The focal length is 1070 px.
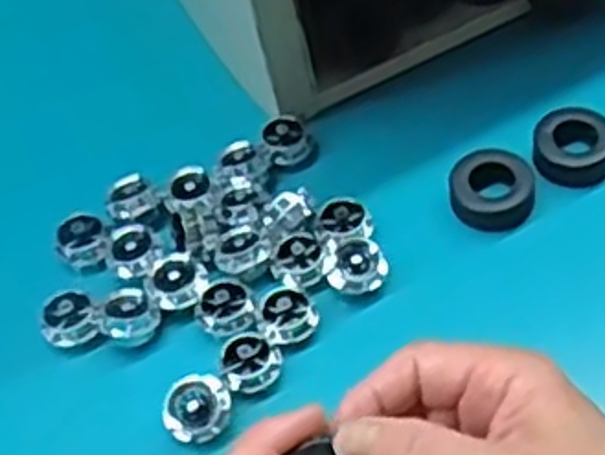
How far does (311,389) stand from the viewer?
0.433m

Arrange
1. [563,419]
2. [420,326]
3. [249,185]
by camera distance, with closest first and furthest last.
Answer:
[563,419] < [420,326] < [249,185]

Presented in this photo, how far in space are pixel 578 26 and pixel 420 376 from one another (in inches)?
10.79

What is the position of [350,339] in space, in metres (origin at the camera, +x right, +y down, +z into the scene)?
(0.020, 0.047, 0.450)

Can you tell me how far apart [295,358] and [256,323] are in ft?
0.070

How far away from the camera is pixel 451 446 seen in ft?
1.068

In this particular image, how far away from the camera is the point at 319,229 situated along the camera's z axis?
1.543 feet

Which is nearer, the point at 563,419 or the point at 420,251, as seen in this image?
the point at 563,419

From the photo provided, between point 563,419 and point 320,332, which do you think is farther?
point 320,332

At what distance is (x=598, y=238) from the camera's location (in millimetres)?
469

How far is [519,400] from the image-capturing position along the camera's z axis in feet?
1.107

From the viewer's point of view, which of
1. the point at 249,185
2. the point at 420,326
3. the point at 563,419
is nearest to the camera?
the point at 563,419

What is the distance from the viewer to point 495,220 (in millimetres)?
471

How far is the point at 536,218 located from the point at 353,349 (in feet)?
0.343

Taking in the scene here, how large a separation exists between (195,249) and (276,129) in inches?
3.22

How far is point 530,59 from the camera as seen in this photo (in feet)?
1.811

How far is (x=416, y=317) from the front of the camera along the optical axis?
1.483 feet

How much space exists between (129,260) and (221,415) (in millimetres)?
92

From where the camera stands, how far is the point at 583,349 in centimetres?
43.3

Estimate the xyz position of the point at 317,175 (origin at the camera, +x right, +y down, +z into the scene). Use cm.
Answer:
(0.8, -2.4, 51.3)

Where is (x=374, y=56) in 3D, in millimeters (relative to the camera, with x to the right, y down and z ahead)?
(37, -85, 542)
